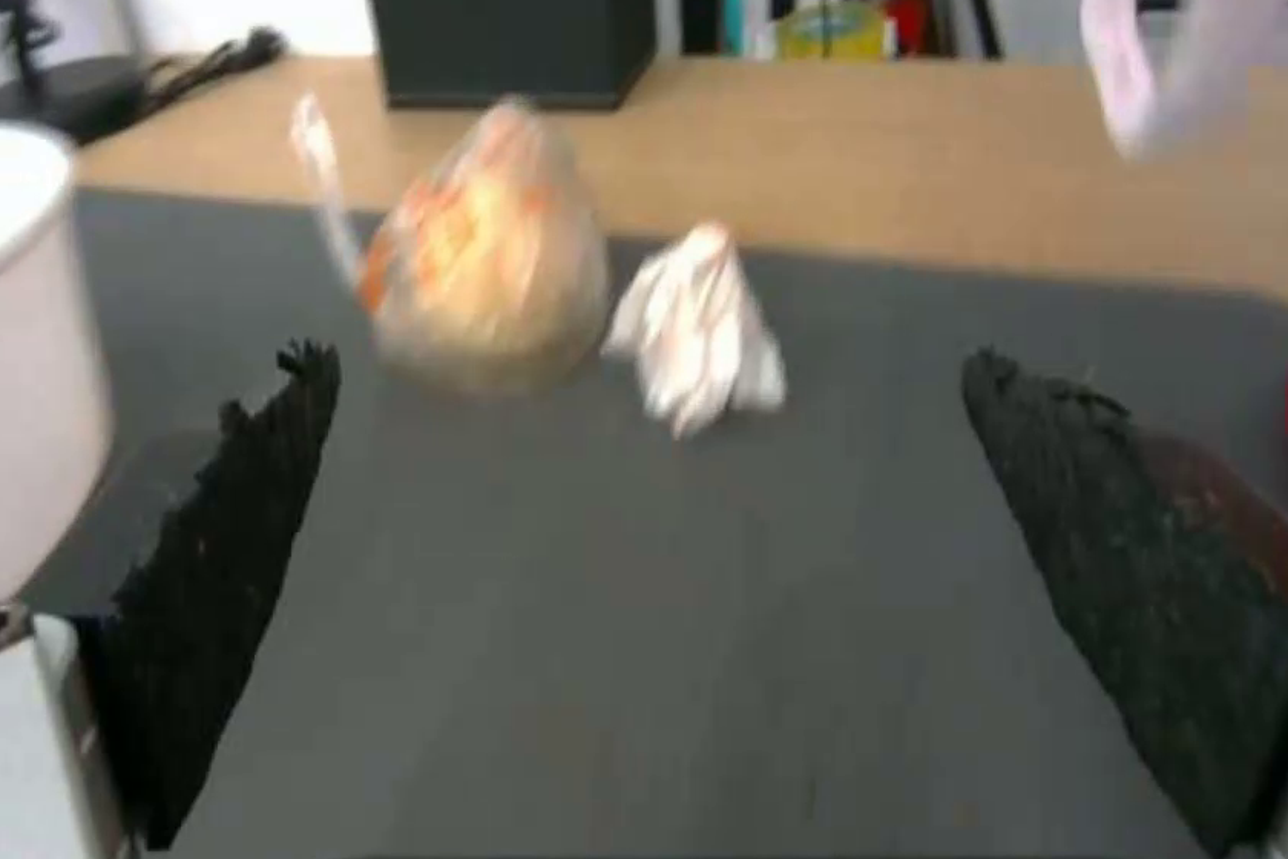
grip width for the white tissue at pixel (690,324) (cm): 5
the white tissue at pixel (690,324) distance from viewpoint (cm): 29
